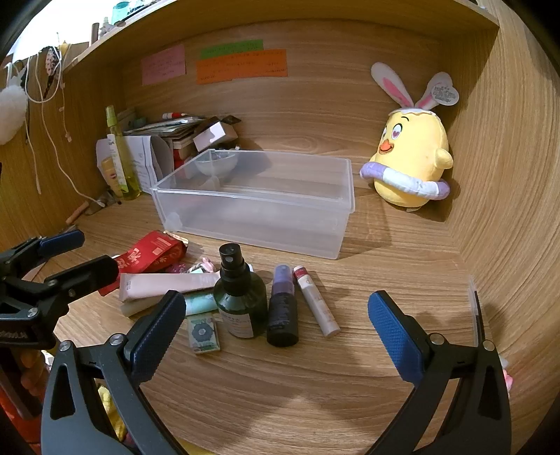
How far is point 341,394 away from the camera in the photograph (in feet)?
0.428

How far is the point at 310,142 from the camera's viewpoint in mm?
435

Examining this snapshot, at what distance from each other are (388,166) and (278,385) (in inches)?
12.67

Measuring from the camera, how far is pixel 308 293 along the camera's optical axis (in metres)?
0.202

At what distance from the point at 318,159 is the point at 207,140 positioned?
0.757 ft

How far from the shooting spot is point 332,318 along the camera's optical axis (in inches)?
7.03

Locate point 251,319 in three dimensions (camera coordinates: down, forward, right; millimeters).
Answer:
(68, 157, -19)

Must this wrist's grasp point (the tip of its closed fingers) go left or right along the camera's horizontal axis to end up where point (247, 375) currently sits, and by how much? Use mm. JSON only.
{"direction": "left", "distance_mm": 25}

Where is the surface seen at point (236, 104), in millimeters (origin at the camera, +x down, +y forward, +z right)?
(-284, 413, -86)

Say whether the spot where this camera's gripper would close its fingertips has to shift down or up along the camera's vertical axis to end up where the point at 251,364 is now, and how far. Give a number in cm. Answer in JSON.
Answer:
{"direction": "down", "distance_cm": 7.5}

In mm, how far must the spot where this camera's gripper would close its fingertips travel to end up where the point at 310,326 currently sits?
83

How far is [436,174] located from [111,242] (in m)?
0.537

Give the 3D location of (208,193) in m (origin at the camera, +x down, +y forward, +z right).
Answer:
(-0.045, 0.239, -0.078)

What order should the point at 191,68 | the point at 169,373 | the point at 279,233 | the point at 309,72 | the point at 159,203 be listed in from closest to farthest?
1. the point at 169,373
2. the point at 279,233
3. the point at 159,203
4. the point at 309,72
5. the point at 191,68

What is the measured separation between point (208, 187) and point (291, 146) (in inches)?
7.97

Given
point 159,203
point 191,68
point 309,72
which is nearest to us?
point 159,203

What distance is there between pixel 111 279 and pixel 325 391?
0.177 m

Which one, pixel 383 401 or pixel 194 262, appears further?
pixel 194 262

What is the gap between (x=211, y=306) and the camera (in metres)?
0.195

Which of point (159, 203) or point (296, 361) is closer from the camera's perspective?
point (296, 361)

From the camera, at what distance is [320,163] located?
33.8 cm

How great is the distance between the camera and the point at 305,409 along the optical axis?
124 mm

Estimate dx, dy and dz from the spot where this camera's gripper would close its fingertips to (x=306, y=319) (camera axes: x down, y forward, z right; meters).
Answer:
(0.046, 0.064, 0.028)

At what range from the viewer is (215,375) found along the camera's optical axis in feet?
0.484

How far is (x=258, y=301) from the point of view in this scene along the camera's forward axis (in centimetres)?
15.5

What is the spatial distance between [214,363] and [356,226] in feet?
0.842
